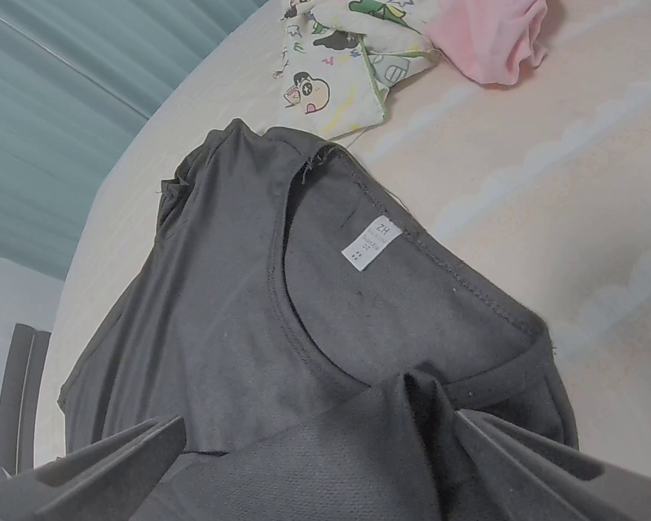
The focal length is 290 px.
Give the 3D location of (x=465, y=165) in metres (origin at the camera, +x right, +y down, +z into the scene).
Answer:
(0.078, -0.053, 0.149)

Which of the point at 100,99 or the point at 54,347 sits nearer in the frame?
the point at 54,347

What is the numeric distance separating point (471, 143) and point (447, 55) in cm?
7.4

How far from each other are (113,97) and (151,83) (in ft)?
0.757

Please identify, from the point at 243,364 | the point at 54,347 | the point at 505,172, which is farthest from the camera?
the point at 54,347

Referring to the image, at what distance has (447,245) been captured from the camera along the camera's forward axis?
137 mm

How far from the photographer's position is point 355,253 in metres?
0.160

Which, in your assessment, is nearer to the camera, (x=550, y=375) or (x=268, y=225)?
(x=550, y=375)

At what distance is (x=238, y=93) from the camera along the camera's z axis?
412 mm

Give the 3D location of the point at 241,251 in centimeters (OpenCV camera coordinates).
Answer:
(-6.4, -0.7, 21.4)

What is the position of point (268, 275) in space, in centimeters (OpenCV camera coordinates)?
(-3.7, 1.0, 18.6)

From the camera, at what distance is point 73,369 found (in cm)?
36.8

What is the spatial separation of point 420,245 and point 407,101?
0.122 meters

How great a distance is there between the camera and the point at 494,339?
0.350ft

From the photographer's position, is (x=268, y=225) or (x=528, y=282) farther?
(x=268, y=225)

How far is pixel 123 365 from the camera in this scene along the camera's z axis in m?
0.260

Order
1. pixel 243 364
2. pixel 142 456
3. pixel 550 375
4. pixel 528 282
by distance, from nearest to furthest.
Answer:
pixel 142 456, pixel 550 375, pixel 528 282, pixel 243 364

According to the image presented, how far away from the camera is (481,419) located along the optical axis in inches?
2.99

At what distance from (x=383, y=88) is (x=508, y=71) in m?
0.084

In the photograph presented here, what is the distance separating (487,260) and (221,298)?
0.584 ft

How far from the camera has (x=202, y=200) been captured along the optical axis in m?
0.269

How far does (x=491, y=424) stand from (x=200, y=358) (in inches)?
7.47

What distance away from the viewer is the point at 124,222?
517 millimetres
